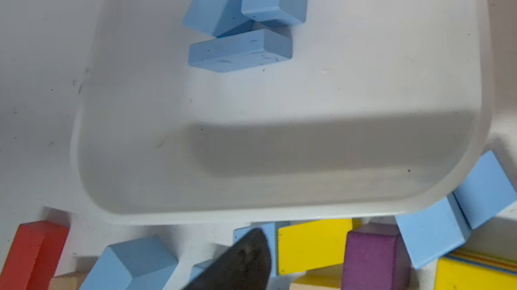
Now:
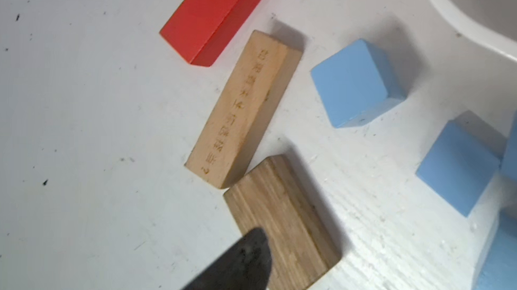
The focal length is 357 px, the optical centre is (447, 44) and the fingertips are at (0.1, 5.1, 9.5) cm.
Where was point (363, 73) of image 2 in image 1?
[112, 271]
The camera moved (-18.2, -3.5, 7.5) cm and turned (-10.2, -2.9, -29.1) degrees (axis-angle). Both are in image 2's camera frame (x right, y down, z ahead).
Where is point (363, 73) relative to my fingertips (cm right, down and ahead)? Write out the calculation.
In image 1: (112, 271)
Lens distortion: small
Without the rotation = (112, 271) rotated by (10.2, 2.9, 29.1) degrees = (113, 22)
Disparity in x = 113 - 363 = -250 px
Pixels from centre = 113 - 447 = -334 px
Depth = (focal length × move right - pixels from centre × move ahead) / disparity = (357 × (-18.2) - (-334) × 7.5) / (-250) = (-6497.4 - (-2505)) / (-250) = -3992.4 / (-250) = 16.0 cm
Right of the camera = (x - centre x) × depth / focal length = (363 - 447) × 16.0 / 357 = -3.8 cm
Down from the camera = (y - centre y) × depth / focal length = (73 - 44) × 16.0 / 357 = 1.3 cm
From the fingertips = (right, down, depth) - fingertips = (-3.8, 1.3, 16.0) - (0.1, 5.1, 9.5) = (-3.9, -3.8, 6.5) cm
Between the fingers? no
